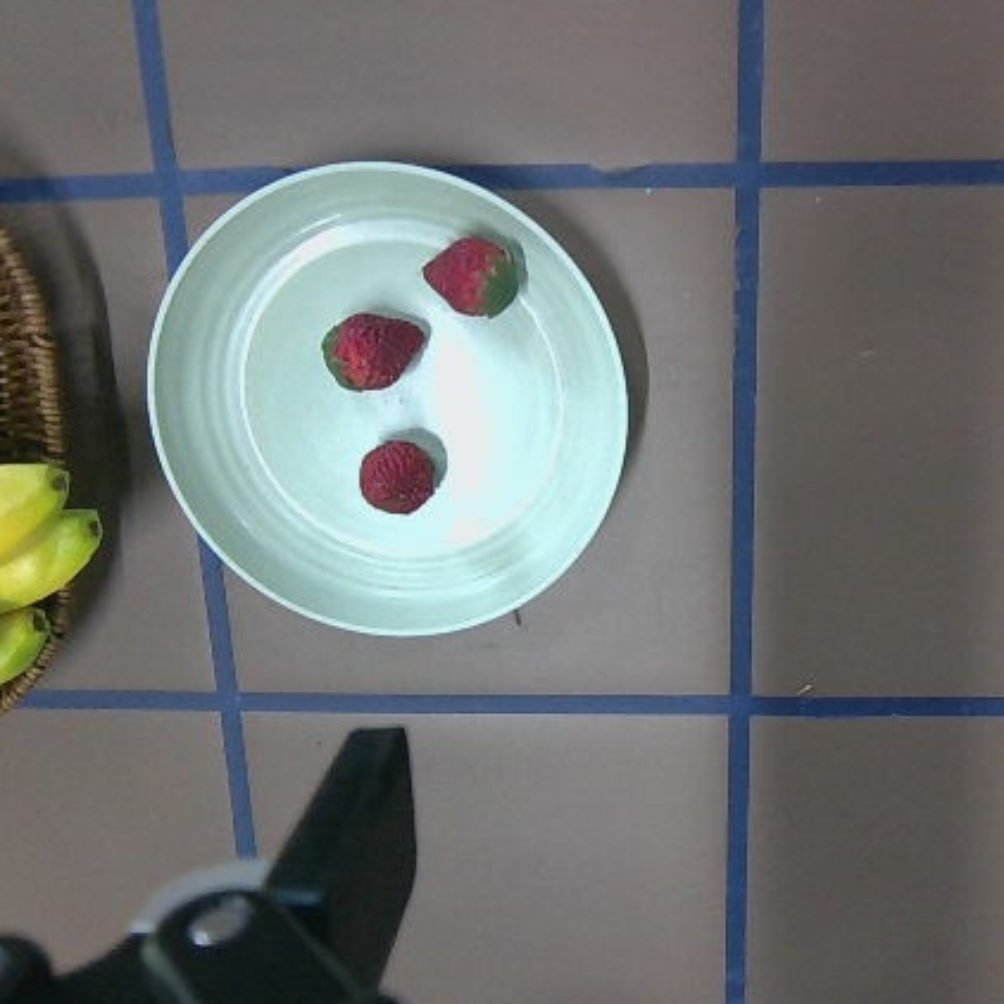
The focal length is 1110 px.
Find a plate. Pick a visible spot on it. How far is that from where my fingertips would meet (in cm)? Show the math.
Where the fingertips would meet: at (744, 748), depth ≈ 15.9 cm
Plate: at (515, 398), depth ≈ 46.7 cm
Ahead = object depth − fingertip depth = 46.7 − 15.9 = 30.8 cm
Right of the fingertips ≈ -7.4 cm
Down from the fingertips ≈ -7.2 cm
Total distance = √(ahead² + right² + down²) = √(30.8² + (-7.4)² + (-7.2)²) = 32.5 cm
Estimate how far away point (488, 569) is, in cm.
48.0
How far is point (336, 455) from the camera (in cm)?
47.7
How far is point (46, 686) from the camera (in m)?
0.518
